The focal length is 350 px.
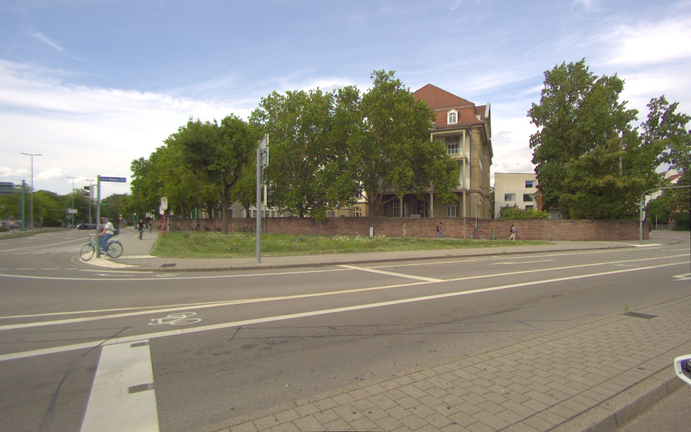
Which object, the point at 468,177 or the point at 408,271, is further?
the point at 468,177

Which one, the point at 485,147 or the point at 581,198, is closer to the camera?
the point at 581,198

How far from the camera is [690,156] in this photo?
35.7 m

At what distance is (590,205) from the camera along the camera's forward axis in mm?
39273

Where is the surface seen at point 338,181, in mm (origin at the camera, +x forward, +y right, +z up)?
(39106, -1123, 3867)

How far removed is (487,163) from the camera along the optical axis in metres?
73.4

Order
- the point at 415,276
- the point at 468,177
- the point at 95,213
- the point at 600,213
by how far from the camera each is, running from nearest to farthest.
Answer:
the point at 415,276
the point at 95,213
the point at 600,213
the point at 468,177

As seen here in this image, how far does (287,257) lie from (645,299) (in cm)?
1240

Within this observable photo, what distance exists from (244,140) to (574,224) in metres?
35.8

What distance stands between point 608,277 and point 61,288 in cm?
1475

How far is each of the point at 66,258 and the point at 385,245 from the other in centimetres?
1560

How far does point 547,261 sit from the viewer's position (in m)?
15.0

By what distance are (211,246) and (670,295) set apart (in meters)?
17.7

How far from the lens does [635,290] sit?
810 centimetres

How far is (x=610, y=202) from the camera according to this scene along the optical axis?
38.5m

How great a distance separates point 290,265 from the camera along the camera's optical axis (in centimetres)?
1370

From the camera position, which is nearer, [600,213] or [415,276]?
[415,276]

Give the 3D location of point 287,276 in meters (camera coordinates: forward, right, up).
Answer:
(10.96, -1.89, -1.72)

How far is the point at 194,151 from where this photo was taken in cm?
2906

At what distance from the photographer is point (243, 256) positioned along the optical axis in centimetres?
1593

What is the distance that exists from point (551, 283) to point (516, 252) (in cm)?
1248

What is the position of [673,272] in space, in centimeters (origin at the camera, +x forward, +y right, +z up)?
(1118, 1027, -164)

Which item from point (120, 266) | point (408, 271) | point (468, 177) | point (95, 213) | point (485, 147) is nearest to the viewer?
point (408, 271)
